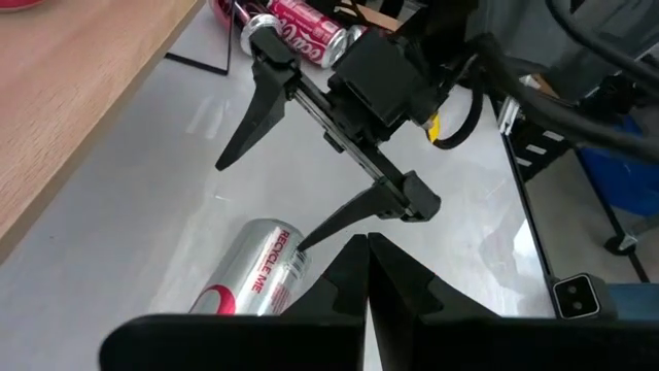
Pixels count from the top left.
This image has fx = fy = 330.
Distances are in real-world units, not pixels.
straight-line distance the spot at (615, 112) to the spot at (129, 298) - 85.5 cm.
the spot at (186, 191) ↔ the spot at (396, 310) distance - 30.6 cm.
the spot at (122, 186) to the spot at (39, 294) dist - 10.7 cm.
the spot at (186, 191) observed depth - 33.1 cm.
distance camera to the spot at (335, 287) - 6.8 cm.
